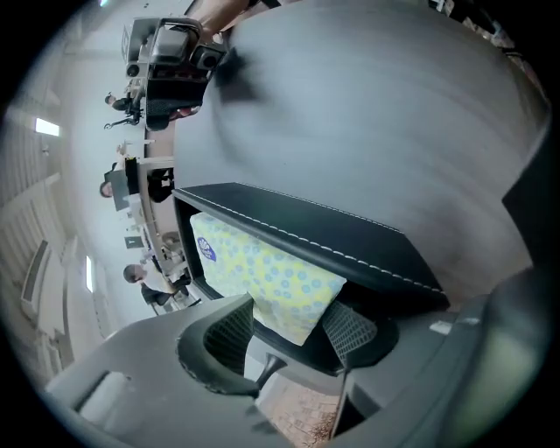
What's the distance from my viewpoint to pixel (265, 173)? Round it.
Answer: 16cm
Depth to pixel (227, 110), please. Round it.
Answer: 16cm
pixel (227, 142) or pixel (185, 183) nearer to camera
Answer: Pixel (227, 142)
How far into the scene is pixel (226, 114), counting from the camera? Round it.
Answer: 16cm
